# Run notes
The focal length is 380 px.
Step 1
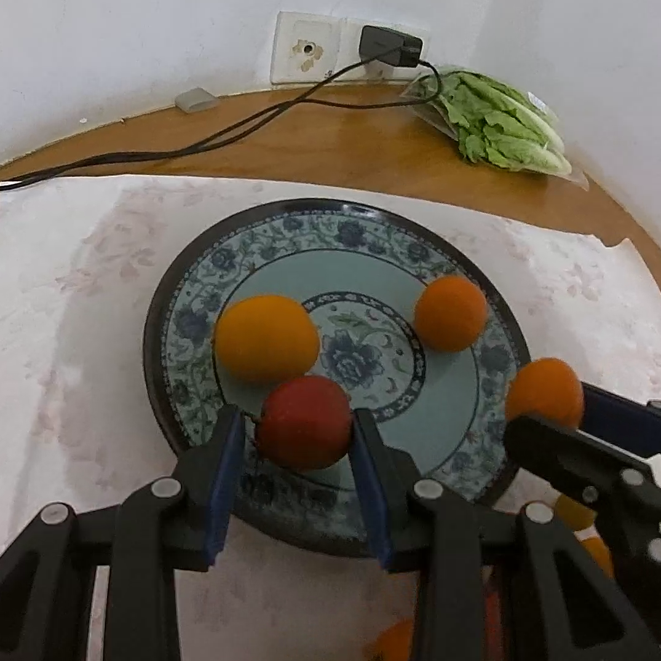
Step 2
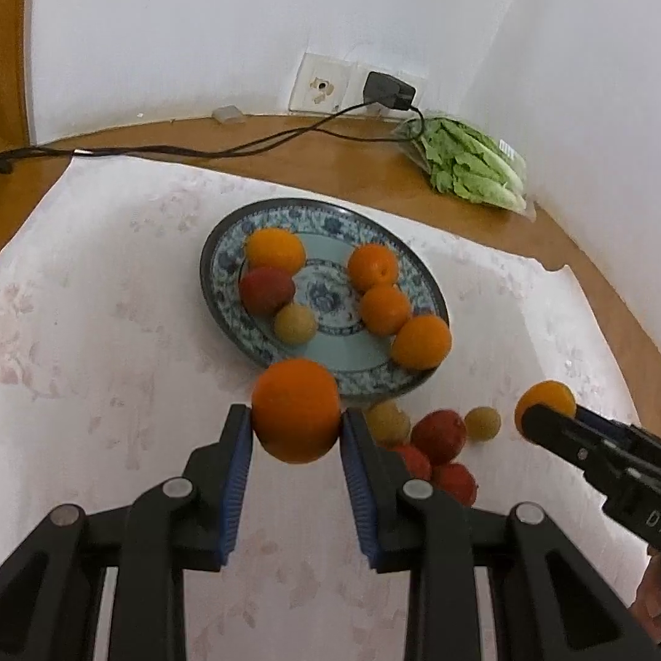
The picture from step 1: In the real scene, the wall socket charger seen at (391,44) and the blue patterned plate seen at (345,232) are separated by 0.304 m, point to point.
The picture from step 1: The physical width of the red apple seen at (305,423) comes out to 0.027 m.
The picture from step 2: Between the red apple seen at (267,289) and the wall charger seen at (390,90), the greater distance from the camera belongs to the wall charger.
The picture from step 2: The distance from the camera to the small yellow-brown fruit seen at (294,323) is 0.212 m.
